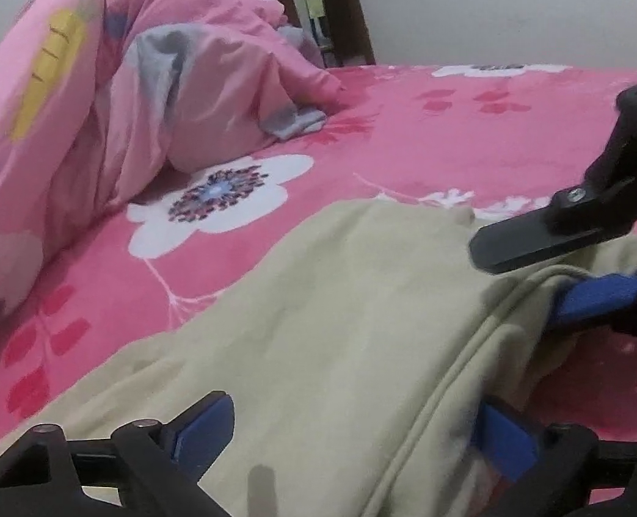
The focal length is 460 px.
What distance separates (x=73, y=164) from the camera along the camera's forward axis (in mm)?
594

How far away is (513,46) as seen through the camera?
144.9 centimetres

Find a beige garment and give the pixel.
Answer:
(352, 307)

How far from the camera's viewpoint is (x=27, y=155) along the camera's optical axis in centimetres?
47.3

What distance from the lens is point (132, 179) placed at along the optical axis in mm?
602

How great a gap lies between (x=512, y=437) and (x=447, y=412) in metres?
0.027

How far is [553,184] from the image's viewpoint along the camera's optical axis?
0.302m

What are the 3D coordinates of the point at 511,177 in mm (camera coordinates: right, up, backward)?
(152, 67, -337)

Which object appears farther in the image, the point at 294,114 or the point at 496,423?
the point at 294,114

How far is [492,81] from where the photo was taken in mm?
625

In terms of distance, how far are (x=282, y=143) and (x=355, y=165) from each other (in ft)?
0.645

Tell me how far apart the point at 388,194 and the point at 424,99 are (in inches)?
13.18

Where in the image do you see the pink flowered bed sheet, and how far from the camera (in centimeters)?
(474, 136), 45.4 centimeters

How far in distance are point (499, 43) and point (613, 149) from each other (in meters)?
1.677

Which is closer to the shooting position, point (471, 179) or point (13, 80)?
point (471, 179)

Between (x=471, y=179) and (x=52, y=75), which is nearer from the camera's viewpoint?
(x=471, y=179)

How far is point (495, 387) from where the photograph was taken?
140 millimetres

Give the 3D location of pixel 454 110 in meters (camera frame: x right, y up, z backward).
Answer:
(0.174, 0.196, -0.559)

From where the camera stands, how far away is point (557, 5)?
1.208 meters
